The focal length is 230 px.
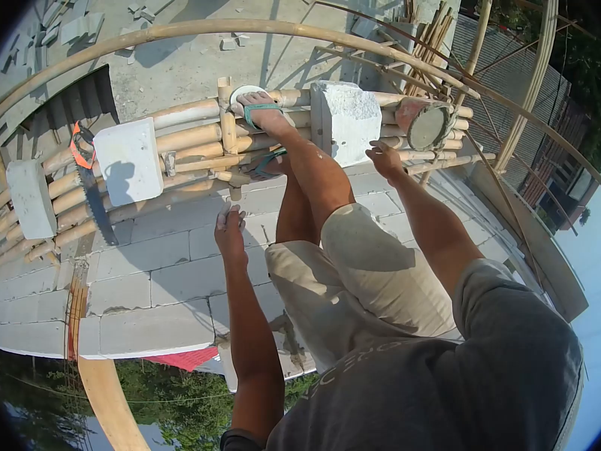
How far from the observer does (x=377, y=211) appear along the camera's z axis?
124.7 centimetres

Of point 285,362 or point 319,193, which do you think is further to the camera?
point 285,362

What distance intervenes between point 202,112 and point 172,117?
0.099 metres

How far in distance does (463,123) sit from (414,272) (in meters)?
1.167

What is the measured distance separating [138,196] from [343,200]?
623 mm

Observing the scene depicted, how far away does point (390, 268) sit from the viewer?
393 millimetres

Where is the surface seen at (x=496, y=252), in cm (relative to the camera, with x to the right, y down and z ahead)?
(126.7, 17.4, 109.2)

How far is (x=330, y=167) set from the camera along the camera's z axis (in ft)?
1.685

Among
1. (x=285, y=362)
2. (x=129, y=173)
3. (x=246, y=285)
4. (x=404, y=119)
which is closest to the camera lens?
(x=246, y=285)

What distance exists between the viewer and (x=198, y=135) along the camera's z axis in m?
0.656

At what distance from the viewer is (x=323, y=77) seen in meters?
2.079

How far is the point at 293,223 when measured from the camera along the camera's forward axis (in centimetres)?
62.0

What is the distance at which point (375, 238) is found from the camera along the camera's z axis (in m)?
0.410

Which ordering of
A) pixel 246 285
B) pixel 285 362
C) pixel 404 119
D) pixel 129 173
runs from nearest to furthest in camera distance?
pixel 246 285 → pixel 129 173 → pixel 285 362 → pixel 404 119

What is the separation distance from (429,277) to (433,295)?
0.132 feet

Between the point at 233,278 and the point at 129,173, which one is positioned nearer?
the point at 233,278

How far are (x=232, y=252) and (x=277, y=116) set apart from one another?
17.23 inches

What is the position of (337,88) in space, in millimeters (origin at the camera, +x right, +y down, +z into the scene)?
(112, -435, 635)

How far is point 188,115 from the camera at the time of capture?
0.598 metres

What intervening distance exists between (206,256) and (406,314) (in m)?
0.898

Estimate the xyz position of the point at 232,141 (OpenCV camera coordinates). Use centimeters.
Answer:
(-23.0, -27.9, 71.4)

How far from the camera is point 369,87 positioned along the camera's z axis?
2193mm
